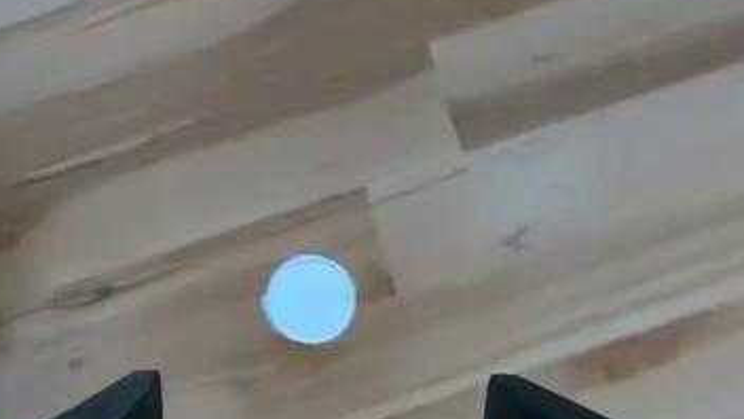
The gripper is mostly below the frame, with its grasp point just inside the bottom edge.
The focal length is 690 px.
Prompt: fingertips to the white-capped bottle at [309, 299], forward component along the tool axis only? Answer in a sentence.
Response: Looking down the gripper's axis, the fingertips are behind the white-capped bottle at [309, 299] by 3.6 in.

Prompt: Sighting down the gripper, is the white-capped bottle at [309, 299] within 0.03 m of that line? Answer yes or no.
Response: yes

